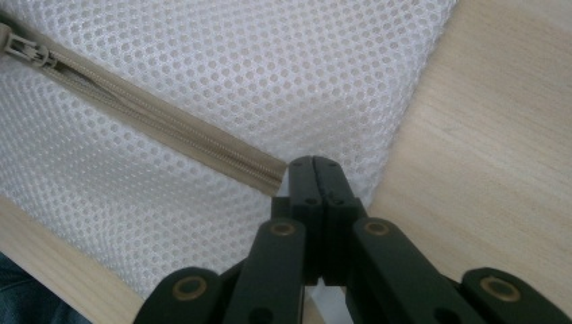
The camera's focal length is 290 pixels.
Let me know whether the slider located at [23, 46] is farther from the camera than 6 cm.
Yes
So how far away from us is pixel [65, 269] in this picture? A rough figure will do.
14 cm
camera to pixel [394, 170] distance pls
A rough figure will do.
12 cm
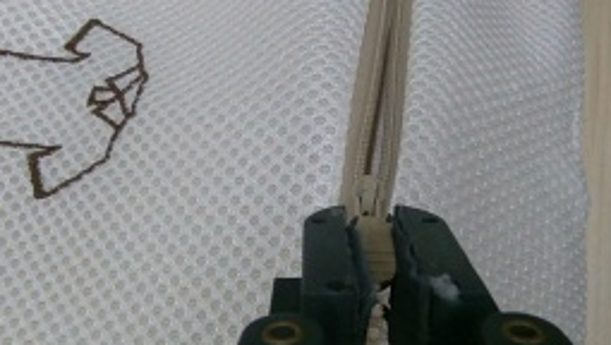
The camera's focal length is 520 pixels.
Let me know whether the shirt located at [37, 106] is farther from the camera than 9 cm.
Yes
So how far away from us is pixel [293, 183] in this picture? A rough figure will do.
15 cm
camera to pixel [533, 257] distance pls
A rough figure will do.
15 cm
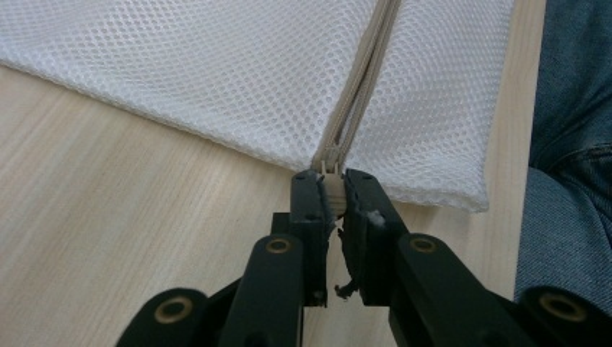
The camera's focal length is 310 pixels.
Let me know whether the zipper located at [365, 80] is farther from the camera than 9 cm.
Yes
So how far away from us is pixel [107, 116] in this picture? A rough figure will do.
15 cm
camera to pixel [175, 177] distance pls
A rough figure will do.
14 cm
